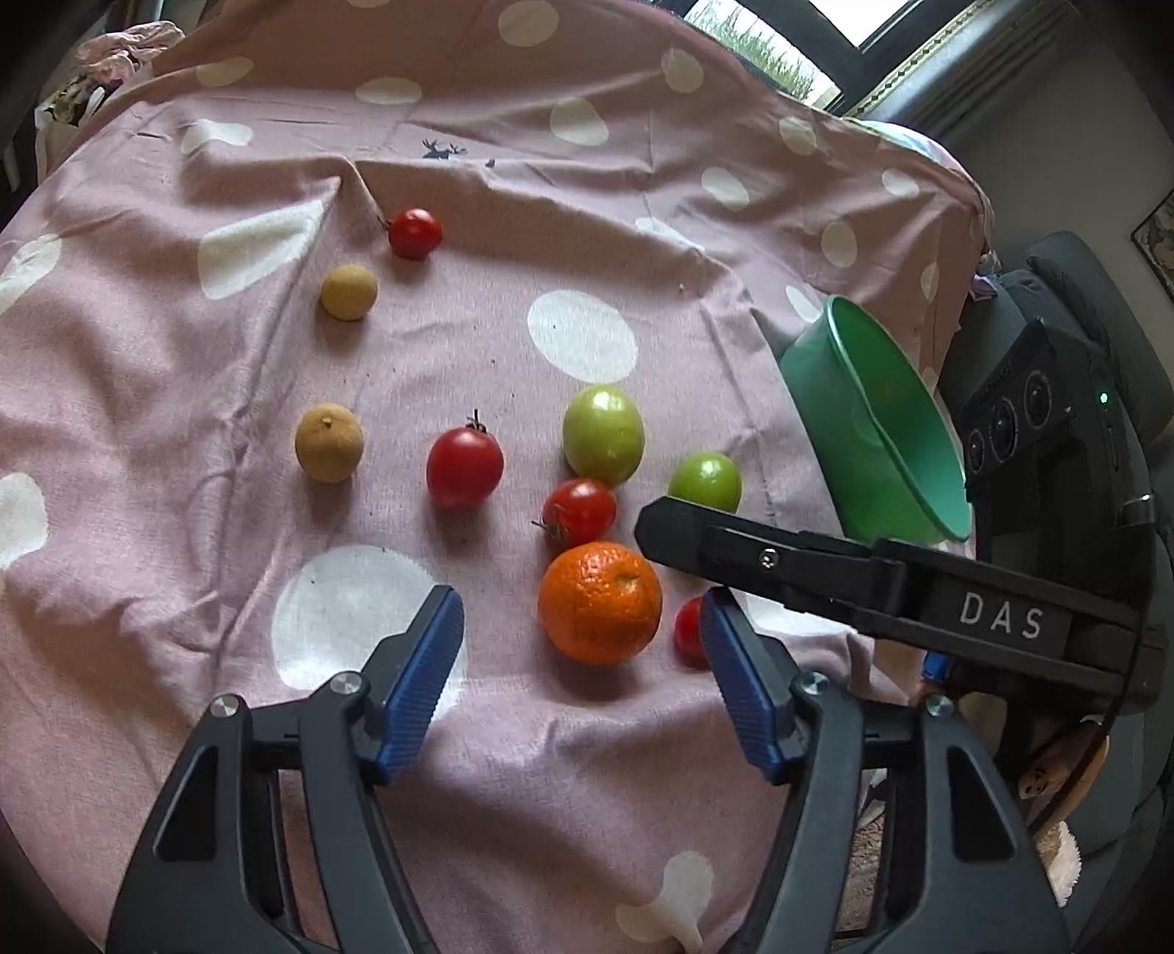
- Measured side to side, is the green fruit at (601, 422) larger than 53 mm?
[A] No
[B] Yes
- A
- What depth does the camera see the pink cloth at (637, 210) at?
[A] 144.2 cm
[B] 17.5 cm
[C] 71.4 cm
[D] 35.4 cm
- D
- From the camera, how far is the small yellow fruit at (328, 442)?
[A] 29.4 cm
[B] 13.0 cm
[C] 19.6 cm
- B
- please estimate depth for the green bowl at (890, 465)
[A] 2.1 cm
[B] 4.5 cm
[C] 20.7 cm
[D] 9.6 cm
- C
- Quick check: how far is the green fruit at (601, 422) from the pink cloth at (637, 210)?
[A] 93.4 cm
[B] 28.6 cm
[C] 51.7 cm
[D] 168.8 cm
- B
